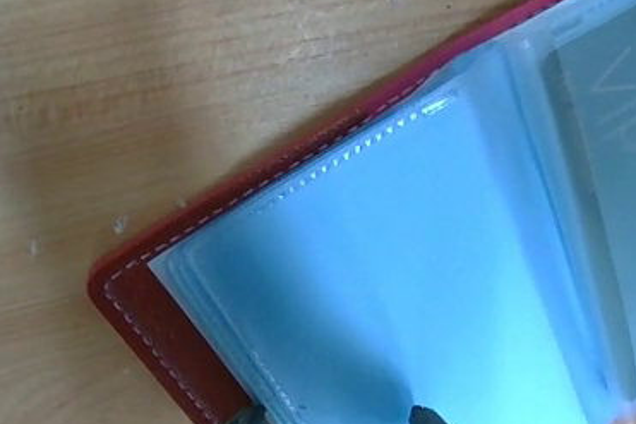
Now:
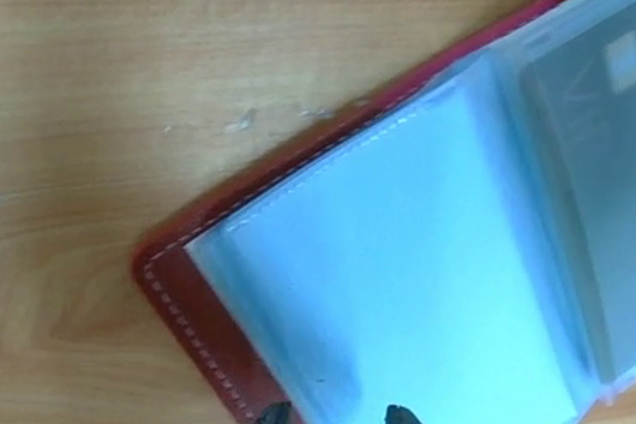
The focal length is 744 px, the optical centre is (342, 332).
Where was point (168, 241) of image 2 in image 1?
moved
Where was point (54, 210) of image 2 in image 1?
out of view
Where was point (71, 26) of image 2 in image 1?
out of view
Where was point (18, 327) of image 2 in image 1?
out of view
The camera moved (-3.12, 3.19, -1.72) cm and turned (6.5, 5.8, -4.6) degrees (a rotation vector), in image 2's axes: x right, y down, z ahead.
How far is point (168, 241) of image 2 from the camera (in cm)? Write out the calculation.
Match in image 1: it moved, so can't triangulate
Estimated depth: about 14.2 cm
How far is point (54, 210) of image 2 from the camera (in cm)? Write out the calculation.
Match in image 1: out of view, so can't triangulate
Estimated depth: about 13.4 cm
